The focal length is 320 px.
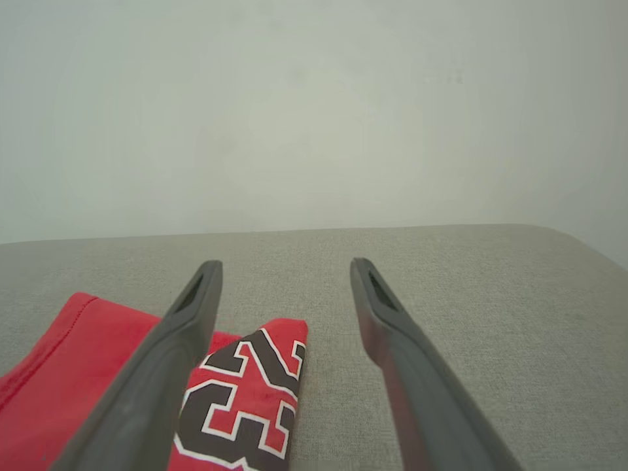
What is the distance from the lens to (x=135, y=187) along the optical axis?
663 mm

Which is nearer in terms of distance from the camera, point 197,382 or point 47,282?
point 197,382

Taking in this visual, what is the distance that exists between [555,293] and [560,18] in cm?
47.8

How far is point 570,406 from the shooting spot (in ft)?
0.724

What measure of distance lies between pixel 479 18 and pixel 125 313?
0.652 metres

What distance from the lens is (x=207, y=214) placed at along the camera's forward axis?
68.6 cm

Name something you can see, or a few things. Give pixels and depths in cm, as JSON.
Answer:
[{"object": "garment", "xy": [55, 380], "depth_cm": 21.2}]

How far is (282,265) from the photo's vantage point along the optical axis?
0.390m

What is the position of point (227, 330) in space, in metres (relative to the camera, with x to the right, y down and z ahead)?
(-0.080, 0.087, 0.292)

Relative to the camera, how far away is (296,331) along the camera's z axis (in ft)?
0.810

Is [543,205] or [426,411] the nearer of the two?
[426,411]

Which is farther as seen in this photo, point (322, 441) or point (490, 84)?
point (490, 84)

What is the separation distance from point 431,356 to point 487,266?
0.353 metres

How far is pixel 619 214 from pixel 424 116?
45.8cm

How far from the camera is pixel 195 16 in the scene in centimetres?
53.0

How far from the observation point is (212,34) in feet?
1.775

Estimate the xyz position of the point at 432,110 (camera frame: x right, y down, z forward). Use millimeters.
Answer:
(212, -224, 586)

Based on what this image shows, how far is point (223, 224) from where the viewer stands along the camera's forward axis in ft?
2.284
